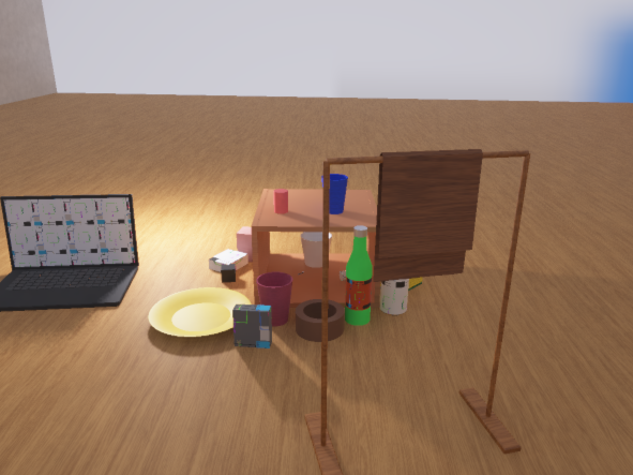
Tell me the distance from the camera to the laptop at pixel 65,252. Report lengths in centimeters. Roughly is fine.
Around 148 cm
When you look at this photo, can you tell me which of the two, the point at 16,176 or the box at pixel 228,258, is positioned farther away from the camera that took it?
The point at 16,176
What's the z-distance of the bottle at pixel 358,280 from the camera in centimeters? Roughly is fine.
Around 118 cm
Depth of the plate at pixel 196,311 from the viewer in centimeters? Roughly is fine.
Around 128 cm
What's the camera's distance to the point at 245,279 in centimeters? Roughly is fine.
Around 146 cm
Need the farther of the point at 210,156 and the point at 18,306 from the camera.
The point at 210,156
